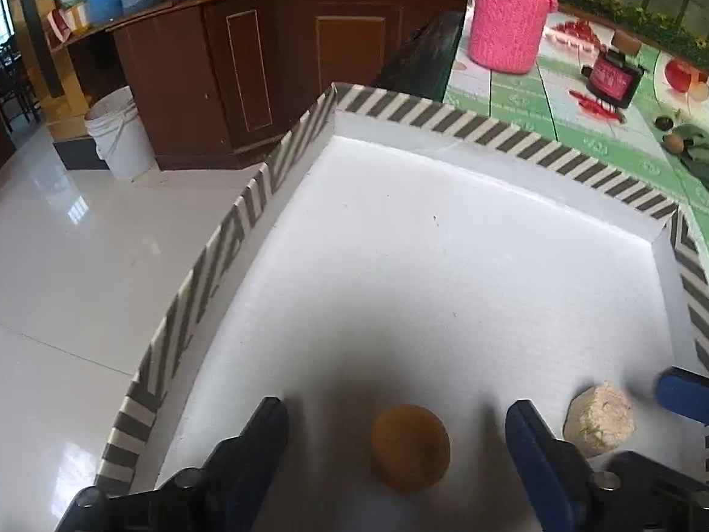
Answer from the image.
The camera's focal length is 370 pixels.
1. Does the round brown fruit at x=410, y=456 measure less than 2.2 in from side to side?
Yes.
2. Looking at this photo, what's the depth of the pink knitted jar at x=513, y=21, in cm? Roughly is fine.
27 cm.
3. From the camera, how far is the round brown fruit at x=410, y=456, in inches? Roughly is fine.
4 in.
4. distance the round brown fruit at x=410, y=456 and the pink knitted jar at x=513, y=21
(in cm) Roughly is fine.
39 cm.
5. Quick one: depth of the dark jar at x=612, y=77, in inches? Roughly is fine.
12 in.
